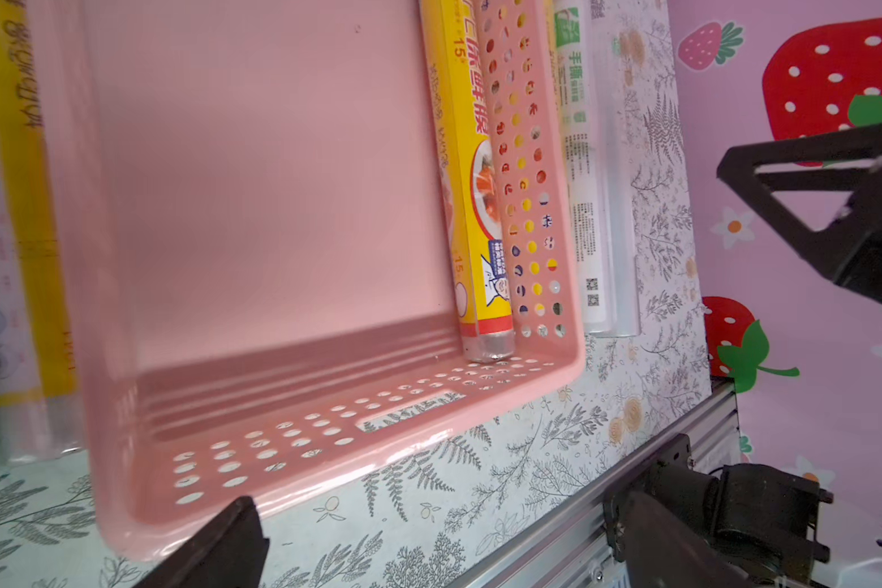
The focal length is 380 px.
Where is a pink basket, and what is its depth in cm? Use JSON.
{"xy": [245, 183], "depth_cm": 21.8}
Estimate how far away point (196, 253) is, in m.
0.203
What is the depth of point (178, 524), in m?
0.127
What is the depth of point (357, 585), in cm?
24.1
